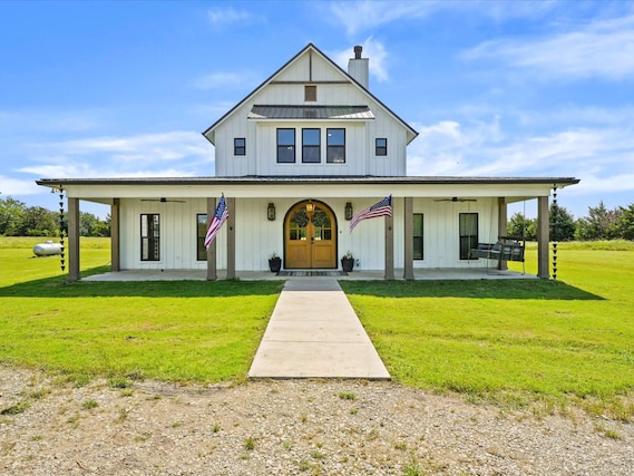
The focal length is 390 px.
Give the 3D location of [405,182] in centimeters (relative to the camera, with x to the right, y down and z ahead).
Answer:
(264, -167, 1171)

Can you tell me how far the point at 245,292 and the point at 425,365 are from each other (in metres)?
6.09

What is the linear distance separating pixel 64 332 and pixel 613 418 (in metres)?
7.15

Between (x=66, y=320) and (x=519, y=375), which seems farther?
(x=66, y=320)

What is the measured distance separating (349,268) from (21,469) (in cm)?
1141

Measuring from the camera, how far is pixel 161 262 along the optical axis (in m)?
14.7

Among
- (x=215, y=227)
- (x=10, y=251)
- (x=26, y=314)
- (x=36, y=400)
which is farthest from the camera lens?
(x=10, y=251)

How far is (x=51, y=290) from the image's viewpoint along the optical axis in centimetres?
1035

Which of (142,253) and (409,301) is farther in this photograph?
(142,253)

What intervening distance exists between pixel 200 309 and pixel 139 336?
207 cm

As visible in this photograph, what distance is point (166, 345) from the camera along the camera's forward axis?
554cm

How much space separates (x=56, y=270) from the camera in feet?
51.2

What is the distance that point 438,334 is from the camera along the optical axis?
6091mm

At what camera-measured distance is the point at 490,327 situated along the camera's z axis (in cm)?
660

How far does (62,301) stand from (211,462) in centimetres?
779

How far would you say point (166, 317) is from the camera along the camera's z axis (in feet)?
24.1

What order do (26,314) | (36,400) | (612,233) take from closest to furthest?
(36,400) → (26,314) → (612,233)

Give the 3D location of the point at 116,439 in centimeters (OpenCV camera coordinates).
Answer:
(-160, 161, 313)

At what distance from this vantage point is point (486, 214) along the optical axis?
48.8ft

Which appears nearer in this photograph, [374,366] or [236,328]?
[374,366]

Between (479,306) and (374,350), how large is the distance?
4.10 meters

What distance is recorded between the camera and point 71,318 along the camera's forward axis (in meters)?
7.20

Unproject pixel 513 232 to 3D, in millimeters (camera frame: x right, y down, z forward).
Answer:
(23094, -664, 46028)
